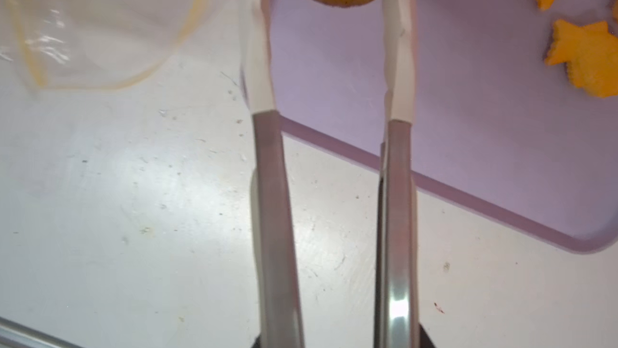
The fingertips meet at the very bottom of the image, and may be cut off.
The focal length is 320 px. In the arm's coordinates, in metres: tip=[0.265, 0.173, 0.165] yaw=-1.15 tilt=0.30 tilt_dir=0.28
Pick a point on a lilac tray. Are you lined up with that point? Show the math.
Lilac tray: at (547, 157)
Going straight down, the gripper lands at: (341, 190)
Offset right in the image ≈ 0.161 m
Offset up in the image ≈ 0.024 m
Image right, in the arm's axes = (cos(yaw), sin(yaw)) = (cos(-1.15), sin(-1.15)) = (0.408, -0.913)
Image up, in the arm's axes = (-sin(yaw), cos(yaw)) = (0.913, 0.408)
Move = offset right × image right + offset up × image up = 0.161 × (0.408, -0.913) + 0.024 × (0.913, 0.408) = (0.088, -0.137) m
New position = tip + move = (0.265, 0.173) + (0.088, -0.137) = (0.353, 0.036) m
Distance to move = √(0.088² + (-0.137)²) = 0.163 m
Lined up (within 0.02 m)? 0.163 ≥ 0.02, so no
